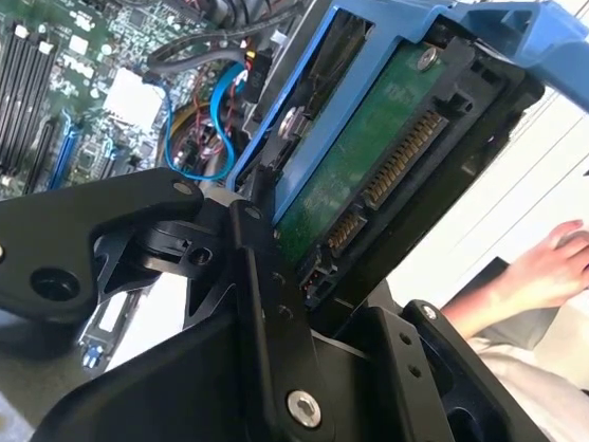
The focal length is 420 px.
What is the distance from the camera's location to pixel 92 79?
36.9 cm

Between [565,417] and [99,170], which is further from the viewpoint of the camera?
[565,417]

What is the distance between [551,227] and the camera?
617 mm

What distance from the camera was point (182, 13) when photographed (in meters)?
0.343

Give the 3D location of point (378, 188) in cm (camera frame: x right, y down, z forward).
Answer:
(2.0, -0.8, 10.3)

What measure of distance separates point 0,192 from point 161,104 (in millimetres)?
203

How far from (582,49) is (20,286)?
10.0 cm

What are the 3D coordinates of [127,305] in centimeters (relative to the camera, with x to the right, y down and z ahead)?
(-17.4, 8.8, 42.9)

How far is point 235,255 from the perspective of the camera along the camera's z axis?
0.317 ft

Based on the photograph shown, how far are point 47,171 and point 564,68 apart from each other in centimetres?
45.1

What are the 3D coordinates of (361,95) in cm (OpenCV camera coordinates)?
(1.8, -3.4, 11.6)

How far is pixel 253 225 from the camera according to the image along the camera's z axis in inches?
4.27

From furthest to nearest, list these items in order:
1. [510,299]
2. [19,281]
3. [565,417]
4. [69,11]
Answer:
[565,417]
[510,299]
[69,11]
[19,281]

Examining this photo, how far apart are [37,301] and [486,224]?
19.72 inches

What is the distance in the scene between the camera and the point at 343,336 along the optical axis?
0.114 m

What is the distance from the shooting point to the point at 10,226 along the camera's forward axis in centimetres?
6.9

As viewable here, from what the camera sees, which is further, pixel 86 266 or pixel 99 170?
pixel 99 170

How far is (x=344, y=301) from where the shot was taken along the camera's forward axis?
113mm

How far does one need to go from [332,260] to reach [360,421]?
0.136ft

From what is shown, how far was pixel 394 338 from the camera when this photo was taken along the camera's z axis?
0.097m

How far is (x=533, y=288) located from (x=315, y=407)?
2.196ft

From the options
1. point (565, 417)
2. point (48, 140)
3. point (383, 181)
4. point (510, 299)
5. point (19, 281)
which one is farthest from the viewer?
point (565, 417)

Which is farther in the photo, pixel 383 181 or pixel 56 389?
pixel 383 181
